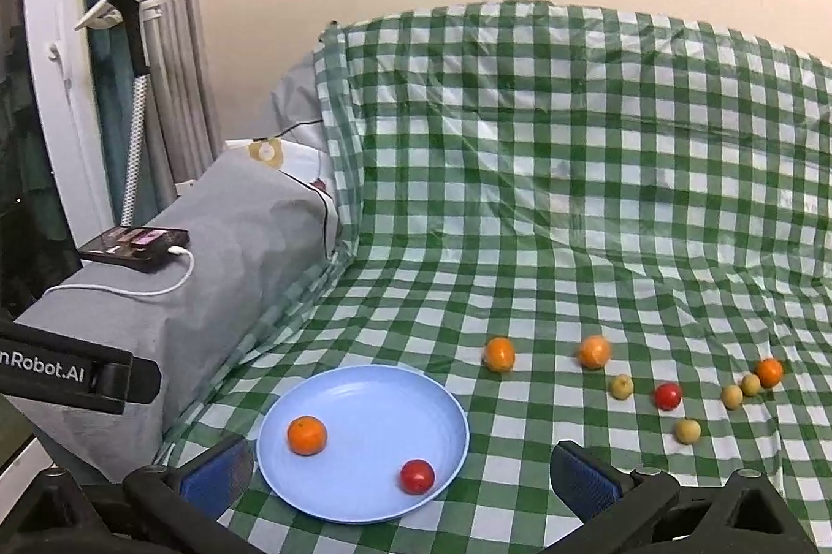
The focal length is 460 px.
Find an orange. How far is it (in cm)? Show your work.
Pixel: (305, 433)
Edges: (306, 416), (306, 455)
Apparent span = 455 - 416 = 39 px
Real span ≈ 3.7 cm
Distance from the camera = focal length × real span / apparent span = 460 × 3.7 / 39 = 43.6 cm
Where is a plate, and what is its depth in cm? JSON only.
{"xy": [383, 417], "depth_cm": 46.2}
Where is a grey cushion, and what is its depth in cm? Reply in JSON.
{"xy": [254, 226], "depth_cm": 57.5}
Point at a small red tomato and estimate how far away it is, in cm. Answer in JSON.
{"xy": [417, 478], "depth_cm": 37.6}
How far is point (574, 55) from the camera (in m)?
0.605
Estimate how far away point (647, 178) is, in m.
0.647
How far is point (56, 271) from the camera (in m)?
1.565
